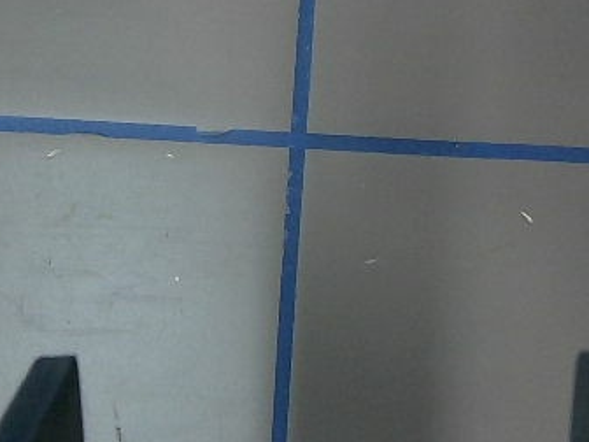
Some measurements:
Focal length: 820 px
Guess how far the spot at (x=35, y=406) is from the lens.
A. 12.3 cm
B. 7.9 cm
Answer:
A.
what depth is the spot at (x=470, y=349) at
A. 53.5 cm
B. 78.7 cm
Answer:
A.
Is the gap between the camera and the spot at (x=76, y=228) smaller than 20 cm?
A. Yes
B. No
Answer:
B.
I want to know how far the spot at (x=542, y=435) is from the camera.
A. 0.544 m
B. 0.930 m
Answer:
A.
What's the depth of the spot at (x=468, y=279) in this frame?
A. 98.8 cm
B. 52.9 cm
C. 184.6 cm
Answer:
B.
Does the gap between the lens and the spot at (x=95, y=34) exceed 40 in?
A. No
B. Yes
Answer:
A.
